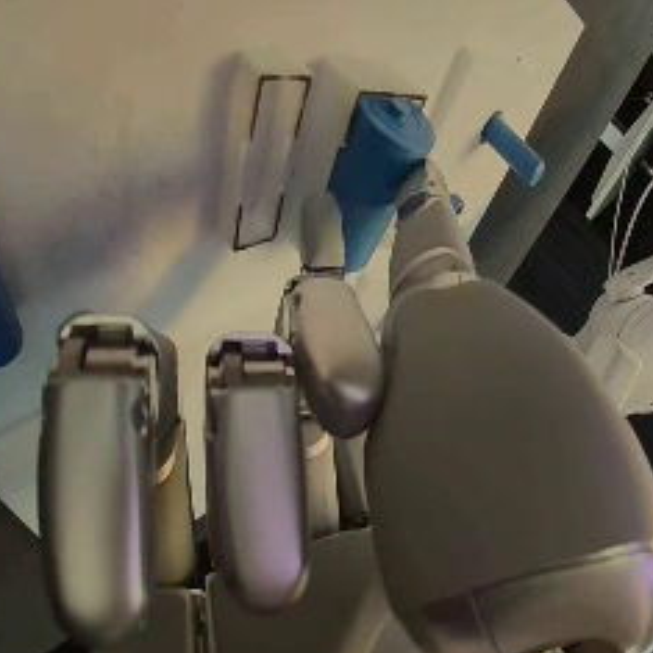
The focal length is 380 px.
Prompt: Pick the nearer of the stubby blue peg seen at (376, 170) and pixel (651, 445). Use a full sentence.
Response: The nearer to the camera, of the stubby blue peg seen at (376, 170) and pixel (651, 445), is the stubby blue peg seen at (376, 170).

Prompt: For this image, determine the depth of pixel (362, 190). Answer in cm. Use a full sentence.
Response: From the look of it, pixel (362, 190) is 12.8 cm from the camera.

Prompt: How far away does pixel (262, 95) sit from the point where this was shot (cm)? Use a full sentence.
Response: From the look of it, pixel (262, 95) is 9.9 cm from the camera.

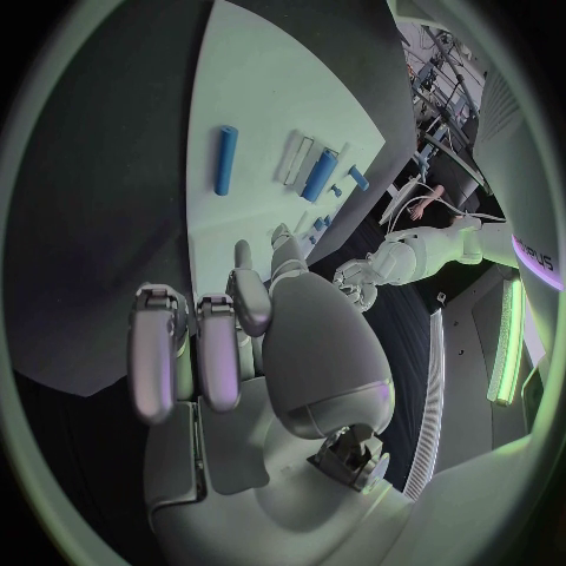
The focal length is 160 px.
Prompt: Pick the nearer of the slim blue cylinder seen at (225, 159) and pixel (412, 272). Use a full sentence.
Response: The nearer to the camera, of the slim blue cylinder seen at (225, 159) and pixel (412, 272), is the slim blue cylinder seen at (225, 159).

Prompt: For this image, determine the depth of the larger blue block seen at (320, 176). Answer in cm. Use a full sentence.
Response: From the look of it, the larger blue block seen at (320, 176) is 18.2 cm from the camera.

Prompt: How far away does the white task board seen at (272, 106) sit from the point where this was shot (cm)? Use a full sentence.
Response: From the look of it, the white task board seen at (272, 106) is 10.7 cm from the camera.

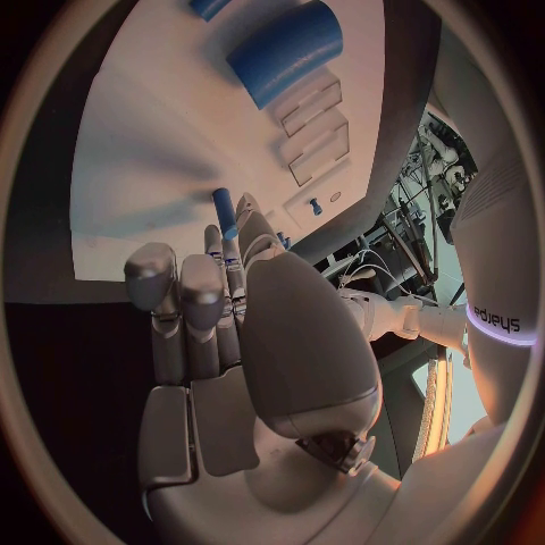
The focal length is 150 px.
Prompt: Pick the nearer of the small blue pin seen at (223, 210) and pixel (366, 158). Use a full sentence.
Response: The nearer to the camera, of the small blue pin seen at (223, 210) and pixel (366, 158), is the small blue pin seen at (223, 210).

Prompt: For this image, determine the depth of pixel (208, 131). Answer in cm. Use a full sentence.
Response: From the look of it, pixel (208, 131) is 9.1 cm from the camera.

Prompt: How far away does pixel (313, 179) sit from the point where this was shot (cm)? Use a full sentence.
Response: From the look of it, pixel (313, 179) is 19.3 cm from the camera.

